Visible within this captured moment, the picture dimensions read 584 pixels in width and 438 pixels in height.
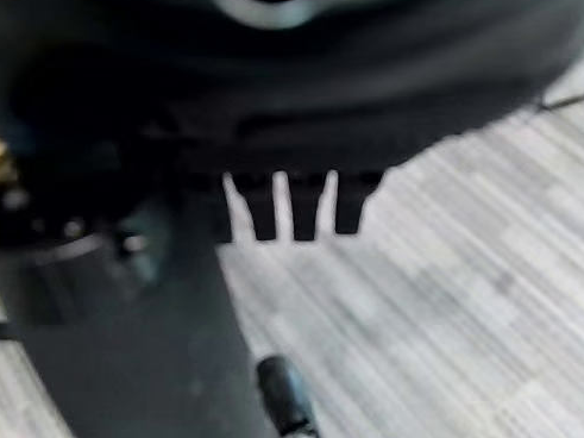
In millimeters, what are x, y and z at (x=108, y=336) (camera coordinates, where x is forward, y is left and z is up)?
(67, 34, -22)

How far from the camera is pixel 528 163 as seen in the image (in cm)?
56.5

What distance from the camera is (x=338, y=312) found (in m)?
0.531

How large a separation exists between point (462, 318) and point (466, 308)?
16 millimetres

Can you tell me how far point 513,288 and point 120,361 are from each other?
1.844 feet

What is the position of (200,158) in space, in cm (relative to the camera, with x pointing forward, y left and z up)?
(6.9, 1.7, 1.1)

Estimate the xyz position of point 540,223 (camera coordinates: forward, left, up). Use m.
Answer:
(0.529, -0.372, -0.006)

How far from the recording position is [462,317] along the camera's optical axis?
0.500 meters

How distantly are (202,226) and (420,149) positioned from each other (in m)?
0.047

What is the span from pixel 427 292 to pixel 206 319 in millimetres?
501

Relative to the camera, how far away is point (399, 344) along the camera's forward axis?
0.501m

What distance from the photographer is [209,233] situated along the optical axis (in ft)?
0.260

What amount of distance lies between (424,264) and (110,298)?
530 mm

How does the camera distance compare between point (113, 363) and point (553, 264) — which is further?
point (553, 264)

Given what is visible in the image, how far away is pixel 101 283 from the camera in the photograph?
0.061 m

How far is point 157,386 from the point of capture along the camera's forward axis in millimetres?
78

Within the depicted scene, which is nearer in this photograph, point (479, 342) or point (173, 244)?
point (173, 244)

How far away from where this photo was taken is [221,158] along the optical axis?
68 millimetres

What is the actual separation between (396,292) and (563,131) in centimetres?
37.6

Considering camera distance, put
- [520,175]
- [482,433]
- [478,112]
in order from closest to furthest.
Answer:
[478,112] → [482,433] → [520,175]

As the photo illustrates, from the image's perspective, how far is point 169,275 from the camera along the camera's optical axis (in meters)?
0.069

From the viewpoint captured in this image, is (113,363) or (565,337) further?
(565,337)

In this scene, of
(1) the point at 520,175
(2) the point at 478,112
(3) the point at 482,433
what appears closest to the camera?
(2) the point at 478,112
